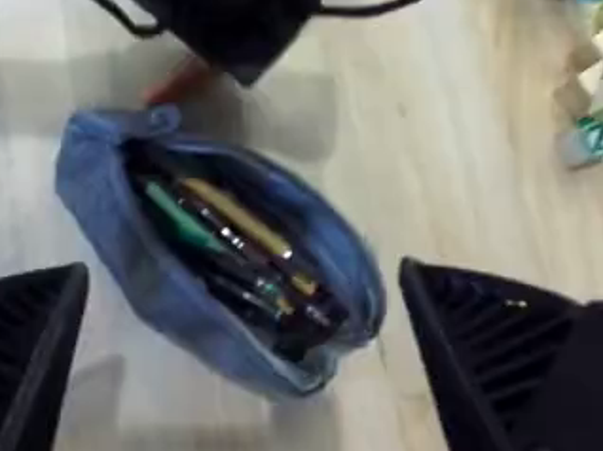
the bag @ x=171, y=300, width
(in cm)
roughly 11.8 cm
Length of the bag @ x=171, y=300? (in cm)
roughly 22.5 cm
